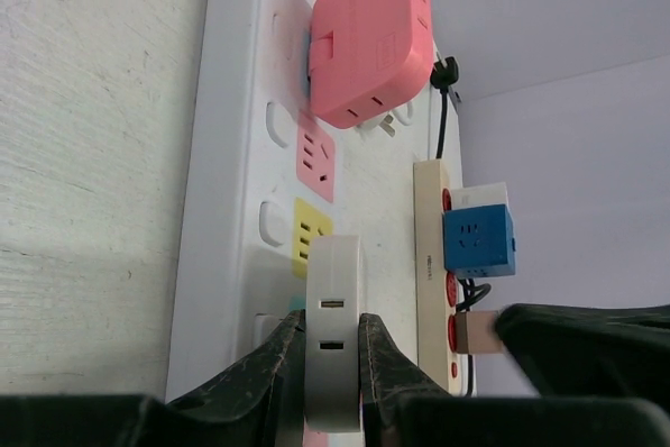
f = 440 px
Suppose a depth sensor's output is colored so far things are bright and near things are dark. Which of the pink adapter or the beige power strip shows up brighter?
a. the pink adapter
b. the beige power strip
b.

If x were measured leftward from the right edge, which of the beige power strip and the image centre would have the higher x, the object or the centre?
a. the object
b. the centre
b.

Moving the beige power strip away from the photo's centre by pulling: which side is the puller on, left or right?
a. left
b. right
b.

